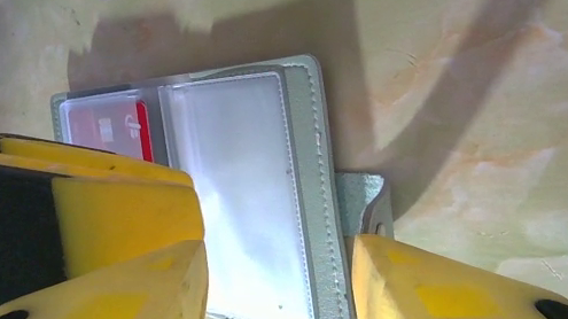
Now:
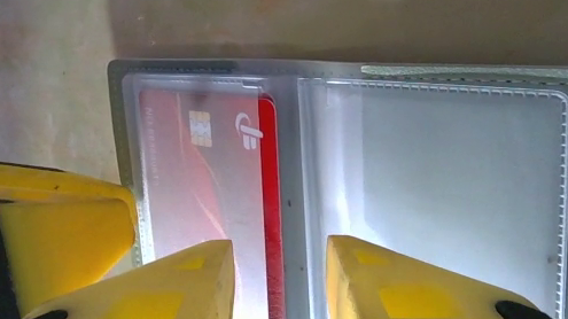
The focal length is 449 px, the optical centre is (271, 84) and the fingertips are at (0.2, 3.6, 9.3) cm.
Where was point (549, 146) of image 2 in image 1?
[275, 104]
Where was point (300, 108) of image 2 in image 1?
[161, 106]
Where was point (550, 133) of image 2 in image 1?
[275, 97]
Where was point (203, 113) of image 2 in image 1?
[106, 118]
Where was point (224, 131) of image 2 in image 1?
[119, 128]
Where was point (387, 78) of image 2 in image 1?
[201, 79]
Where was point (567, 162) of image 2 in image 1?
[284, 111]
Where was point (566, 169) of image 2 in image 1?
[285, 115]
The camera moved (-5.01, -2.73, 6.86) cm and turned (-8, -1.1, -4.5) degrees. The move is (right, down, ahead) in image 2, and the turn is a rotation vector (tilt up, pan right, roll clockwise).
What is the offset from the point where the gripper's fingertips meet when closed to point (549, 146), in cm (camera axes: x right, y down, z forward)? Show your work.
In image 1: (275, 104)
Lens distortion: small
Corrected for the turn = (275, 104) rotated by (8, 1.1, 4.5) degrees = (285, 42)
Parallax in x = 285 - 549 = -264 px
Pixels from centre = 285 - 271 = 14 px
Depth = (focal length * move right - pixels from centre * move ahead) / parallax = (449 * (-5.01) - 14 * 6.86) / (-264) = (-2249.49 - 96.04) / (-264) = -2345.53 / (-264) = 8.9 cm
Right of the camera = (x - centre x) * depth / focal length = (549 - 271) * 8.9 / 449 = 5.5 cm
Down from the camera = (y - centre y) * depth / focal length = (146 - 84) * 8.9 / 449 = 1.2 cm
Offset = (right, down, depth) - fingertips = (5.5, 1.2, 8.9) - (0.2, 3.6, 9.3) = (5.3, -2.4, -0.4) cm
Would closing now pinch that exact spot? no
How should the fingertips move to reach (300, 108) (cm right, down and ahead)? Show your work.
In image 1: (161, 106)
Lens distortion: small
Corrected for the turn = (161, 106) rotated by (8, 1.1, 4.5) degrees = (171, 35)
Parallax in x = 171 - 300 = -129 px
Pixels from centre = 171 - 271 = -100 px
Depth = (focal length * move right - pixels from centre * move ahead) / parallax = (449 * (-5.01) - (-100) * 6.86) / (-129) = (-2249.49 - (-686)) / (-129) = -1563.49 / (-129) = 12.1 cm
Right of the camera = (x - centre x) * depth / focal length = (300 - 271) * 12.1 / 449 = 0.8 cm
Down from the camera = (y - centre y) * depth / focal length = (108 - 84) * 12.1 / 449 = 0.6 cm
Offset = (right, down, depth) - fingertips = (0.8, 0.6, 12.1) - (0.2, 3.6, 9.3) = (0.6, -3.0, 2.8) cm
Would closing now pinch that exact spot? no
